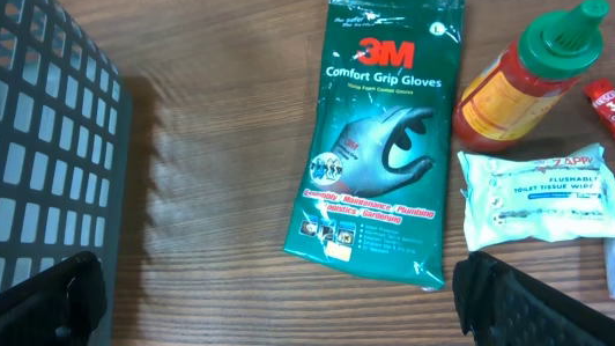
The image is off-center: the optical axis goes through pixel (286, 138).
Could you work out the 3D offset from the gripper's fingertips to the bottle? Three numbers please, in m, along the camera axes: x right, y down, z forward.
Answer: (0.156, -0.062, 0.164)
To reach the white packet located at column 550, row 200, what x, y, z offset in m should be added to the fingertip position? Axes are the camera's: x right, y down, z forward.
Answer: (0.213, 0.016, 0.202)
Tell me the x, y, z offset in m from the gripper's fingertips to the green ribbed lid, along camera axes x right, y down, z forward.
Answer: (0.158, -0.088, 0.117)
